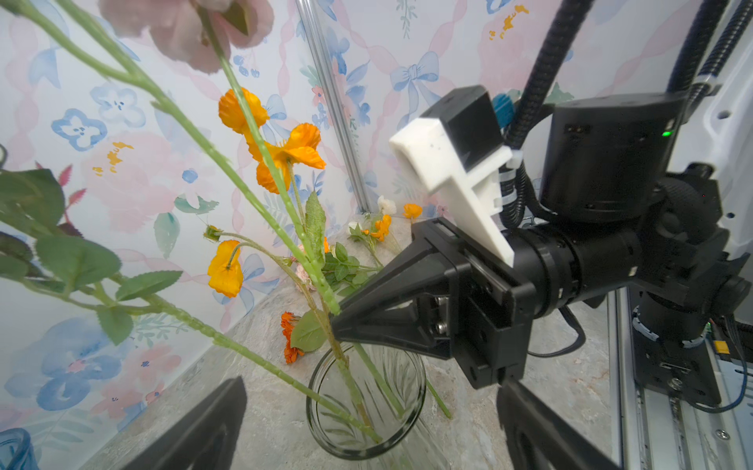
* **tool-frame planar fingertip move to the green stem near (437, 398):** Right 97 millimeters, then down 279 millimeters.
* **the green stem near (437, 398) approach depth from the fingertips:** 182 millimeters.
